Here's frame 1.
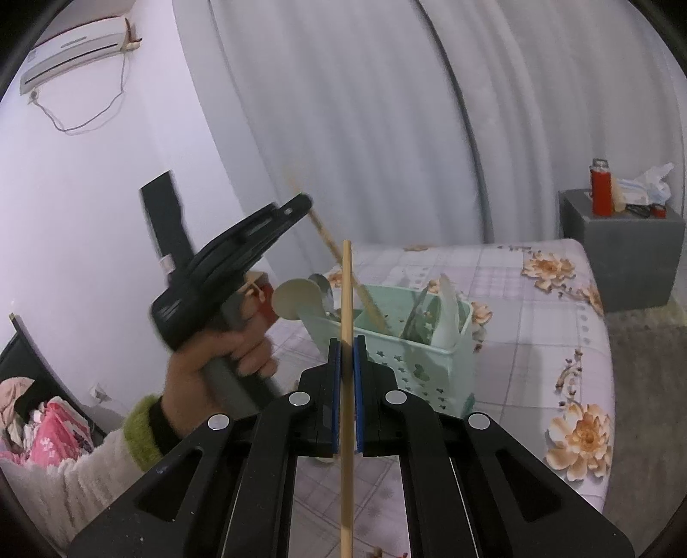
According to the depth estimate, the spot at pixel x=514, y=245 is 491 mm from the camera.
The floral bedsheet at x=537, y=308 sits 324 mm from the camera.
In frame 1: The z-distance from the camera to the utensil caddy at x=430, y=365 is 190 mm.
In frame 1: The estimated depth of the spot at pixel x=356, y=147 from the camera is 1002 mm.
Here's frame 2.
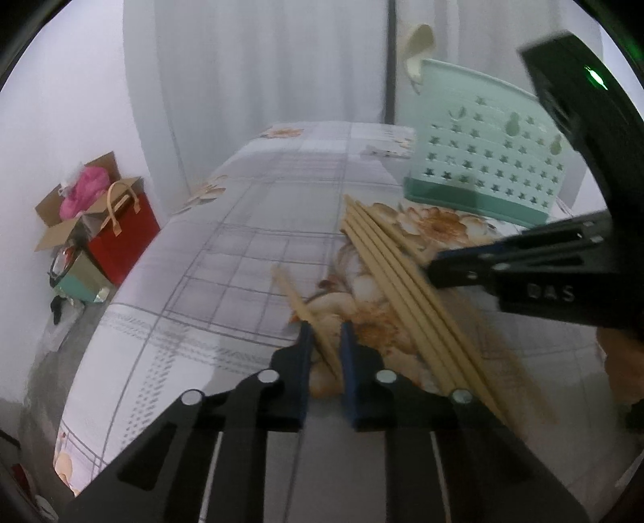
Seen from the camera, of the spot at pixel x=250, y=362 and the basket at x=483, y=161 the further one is the basket at x=483, y=161.
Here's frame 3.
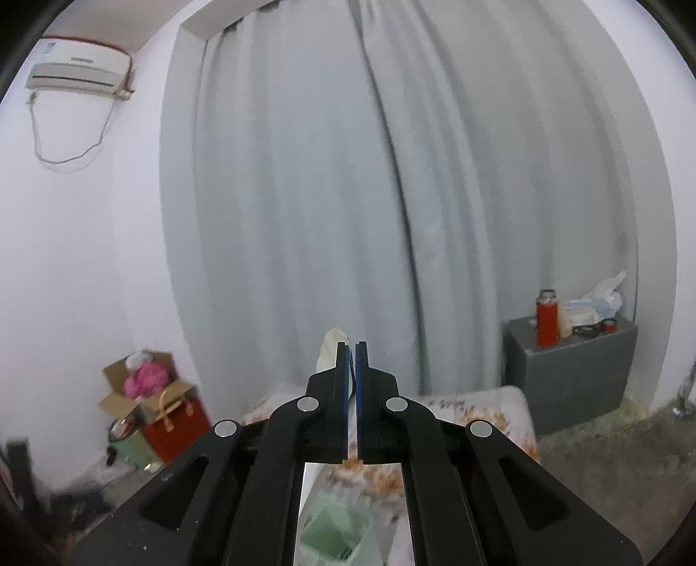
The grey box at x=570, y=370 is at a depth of 609 mm.
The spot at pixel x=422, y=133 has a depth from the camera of 805 mm.
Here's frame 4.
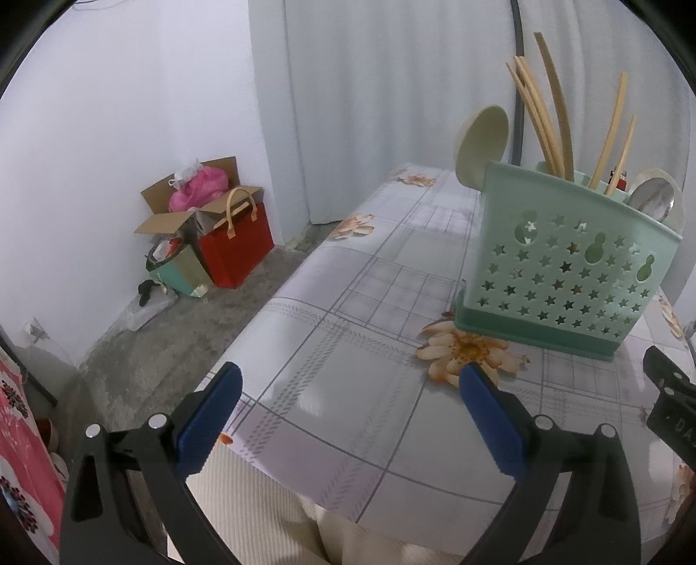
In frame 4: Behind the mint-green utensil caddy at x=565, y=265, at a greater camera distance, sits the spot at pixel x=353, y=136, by 904 mm.
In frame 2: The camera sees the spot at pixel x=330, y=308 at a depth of 145 mm.
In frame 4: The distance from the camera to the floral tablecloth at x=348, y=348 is 212 mm.
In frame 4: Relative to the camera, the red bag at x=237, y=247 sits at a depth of 1061 mm.
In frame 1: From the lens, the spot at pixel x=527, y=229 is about 817 mm away.
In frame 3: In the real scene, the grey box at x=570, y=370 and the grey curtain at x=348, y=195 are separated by 982 mm, point to point.
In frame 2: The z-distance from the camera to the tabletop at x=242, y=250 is 182 mm.
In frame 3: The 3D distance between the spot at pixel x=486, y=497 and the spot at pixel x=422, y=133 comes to 977 mm.
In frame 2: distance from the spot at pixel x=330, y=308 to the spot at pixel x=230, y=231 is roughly 112 mm
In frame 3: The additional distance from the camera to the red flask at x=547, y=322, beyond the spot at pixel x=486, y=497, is 628 mm.
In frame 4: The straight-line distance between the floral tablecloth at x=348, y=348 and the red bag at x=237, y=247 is 999 mm.
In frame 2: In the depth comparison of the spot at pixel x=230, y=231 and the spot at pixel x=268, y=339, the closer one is the spot at pixel x=268, y=339.
